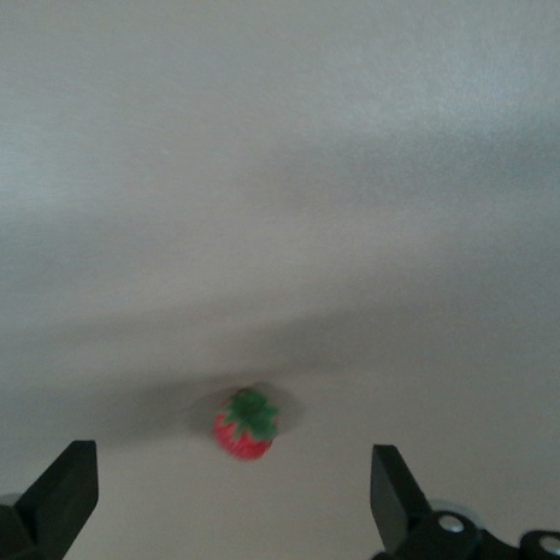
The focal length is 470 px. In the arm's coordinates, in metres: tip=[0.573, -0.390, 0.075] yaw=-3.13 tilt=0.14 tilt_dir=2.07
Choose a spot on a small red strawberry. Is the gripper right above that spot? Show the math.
Small red strawberry: at (245, 422)
Spot straight below the gripper: (233, 382)
Offset right in the image ≈ 0.005 m
Offset up in the image ≈ -0.011 m
Image right, in the arm's axes = (cos(yaw), sin(yaw)) = (cos(-3.13), sin(-3.13)) = (-1.000, -0.012)
Image up, in the arm's axes = (-sin(yaw), cos(yaw)) = (0.012, -1.000)
Move = offset right × image right + offset up × image up = 0.005 × (-1.000, -0.012) + (-0.011) × (0.012, -1.000) = (-0.005, 0.011) m
Target = tip + move = (0.573, -0.390) + (-0.005, 0.011) = (0.568, -0.379) m
Length of the move = √((-0.005)² + 0.011²) = 0.012 m
Lined up (within 0.02 m)? 0.012 < 0.02, so yes
